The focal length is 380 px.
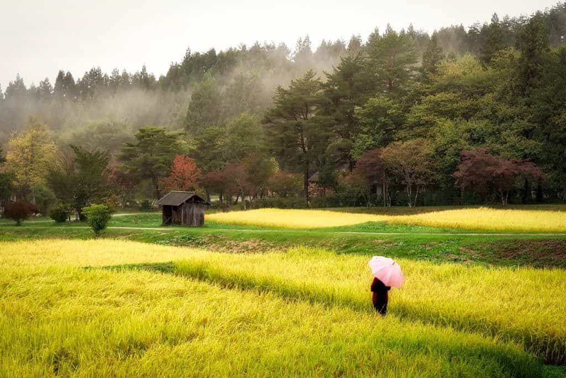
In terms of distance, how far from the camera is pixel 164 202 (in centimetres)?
3528

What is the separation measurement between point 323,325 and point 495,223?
20892 mm

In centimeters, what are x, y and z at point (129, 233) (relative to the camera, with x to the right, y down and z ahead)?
(-1222, 352, 3011)

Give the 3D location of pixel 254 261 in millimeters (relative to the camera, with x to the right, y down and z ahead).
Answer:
(-1088, 2767, 14445)

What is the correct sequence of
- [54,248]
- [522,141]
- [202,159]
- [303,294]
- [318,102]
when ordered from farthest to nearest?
1. [202,159]
2. [318,102]
3. [522,141]
4. [54,248]
5. [303,294]

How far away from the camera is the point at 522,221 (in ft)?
79.0

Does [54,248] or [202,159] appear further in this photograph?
[202,159]

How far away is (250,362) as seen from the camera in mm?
5652

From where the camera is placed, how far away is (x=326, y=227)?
2953 cm

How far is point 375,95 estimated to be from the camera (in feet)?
180

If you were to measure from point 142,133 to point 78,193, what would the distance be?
2321cm

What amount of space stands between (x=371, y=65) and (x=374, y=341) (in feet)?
180

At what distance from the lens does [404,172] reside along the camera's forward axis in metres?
45.7

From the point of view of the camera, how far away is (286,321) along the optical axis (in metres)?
7.55

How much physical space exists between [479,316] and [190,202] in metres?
29.6

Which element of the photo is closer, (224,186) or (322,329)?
(322,329)

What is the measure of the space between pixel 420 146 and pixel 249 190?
23.9 meters

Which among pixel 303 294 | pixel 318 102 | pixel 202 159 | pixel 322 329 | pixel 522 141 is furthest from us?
pixel 202 159

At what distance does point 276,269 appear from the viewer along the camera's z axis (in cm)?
1250

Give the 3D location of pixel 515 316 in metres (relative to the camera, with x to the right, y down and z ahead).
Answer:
(4.76, 2.61, 7.75)

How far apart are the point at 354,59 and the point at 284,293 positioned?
51845 millimetres

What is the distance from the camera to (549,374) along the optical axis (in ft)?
20.4

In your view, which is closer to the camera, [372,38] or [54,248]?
[54,248]
